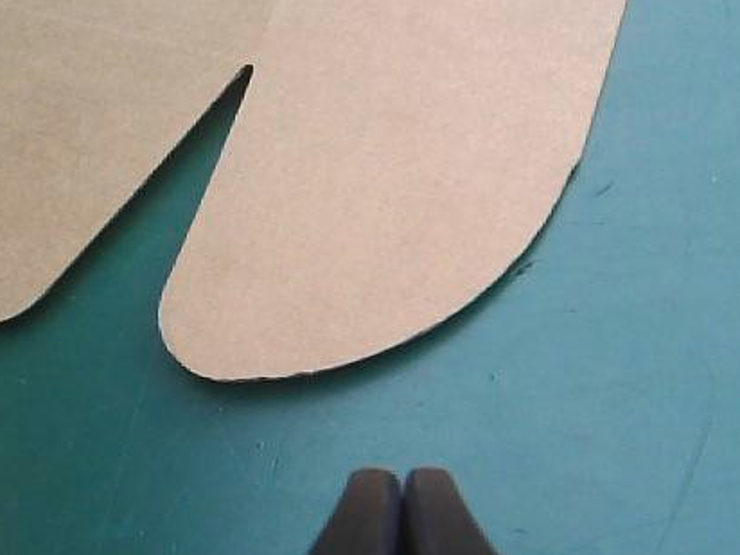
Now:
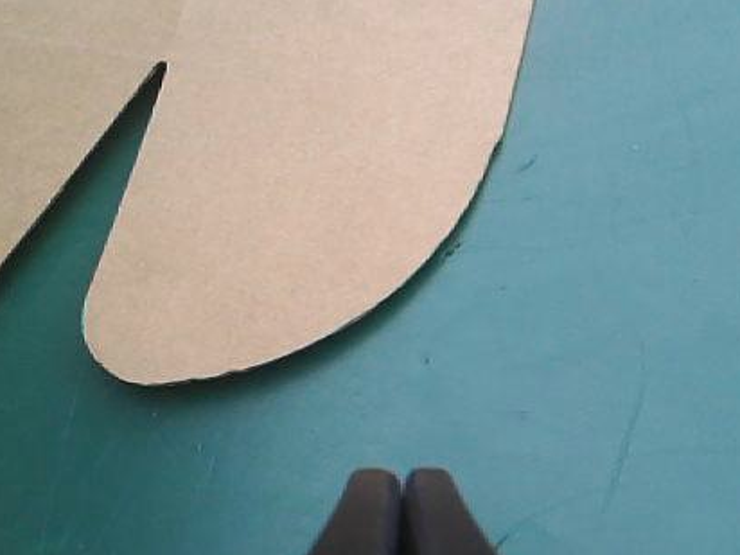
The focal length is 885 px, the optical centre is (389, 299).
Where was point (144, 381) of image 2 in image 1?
[215, 376]
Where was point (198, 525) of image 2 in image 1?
[258, 522]
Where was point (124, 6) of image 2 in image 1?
[215, 8]
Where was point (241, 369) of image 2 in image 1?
[310, 371]
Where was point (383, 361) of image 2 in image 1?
[449, 375]
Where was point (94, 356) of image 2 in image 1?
[167, 348]
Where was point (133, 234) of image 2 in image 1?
[211, 231]
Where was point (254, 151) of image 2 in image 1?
[333, 158]
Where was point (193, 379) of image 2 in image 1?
[262, 378]
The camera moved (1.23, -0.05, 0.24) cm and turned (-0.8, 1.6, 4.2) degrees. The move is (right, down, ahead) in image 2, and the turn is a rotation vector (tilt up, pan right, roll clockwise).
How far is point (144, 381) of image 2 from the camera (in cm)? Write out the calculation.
Same point in image 1: (215, 376)
Lens distortion: small
Corrected for the turn = (215, 376) rotated by (0.8, -1.6, -4.2) degrees = (195, 377)
Shift in x = 195 - 144 = 51 px
Pixels from centre = 195 - 389 = -194 px
Depth = (focal length * move right - pixels from centre * move ahead) / shift = (885 * 1.23 - (-194) * 0.24) / 51 = (1088.55 - (-46.56)) / 51 = 1135.11 / 51 = 22.3 cm
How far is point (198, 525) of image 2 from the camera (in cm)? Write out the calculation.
Same point in image 1: (258, 522)
Lens distortion: small
Corrected for the turn = (258, 522) rotated by (0.8, -1.6, -4.2) degrees = (249, 520)
Shift in x = 249 - 198 = 51 px
Pixels from centre = 249 - 389 = -140 px
Depth = (focal length * move right - pixels from centre * move ahead) / shift = (885 * 1.23 - (-140) * 0.24) / 51 = (1088.55 - (-33.6)) / 51 = 1122.15 / 51 = 22.0 cm
